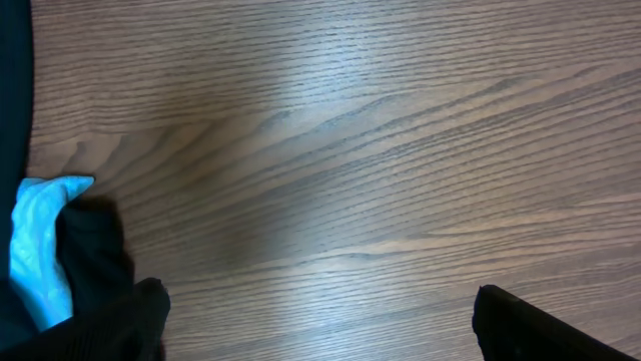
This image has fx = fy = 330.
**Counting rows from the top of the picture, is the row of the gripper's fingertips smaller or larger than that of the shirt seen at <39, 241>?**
The row number is larger for the gripper's fingertips.

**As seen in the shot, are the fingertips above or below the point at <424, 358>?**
In the shot, the fingertips are above the point at <424, 358>.

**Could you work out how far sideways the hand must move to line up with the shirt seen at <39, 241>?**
For the fingers to line up with the shirt seen at <39, 241>, the hand should shift 0.194 m left.

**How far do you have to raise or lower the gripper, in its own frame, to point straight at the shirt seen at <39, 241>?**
The TCP, moving up or down in the gripper frame to center on the shirt seen at <39, 241>, needs to go 0.062 m down.

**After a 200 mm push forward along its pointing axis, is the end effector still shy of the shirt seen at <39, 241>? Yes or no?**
no

